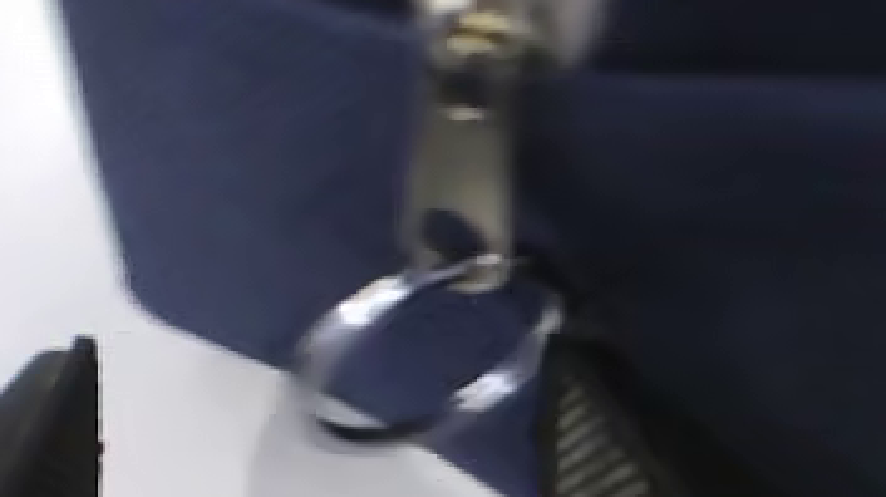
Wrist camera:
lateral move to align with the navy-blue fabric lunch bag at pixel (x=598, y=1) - 1.9 centimeters right.
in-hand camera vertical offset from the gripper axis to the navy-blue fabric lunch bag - 4.9 centimeters up.
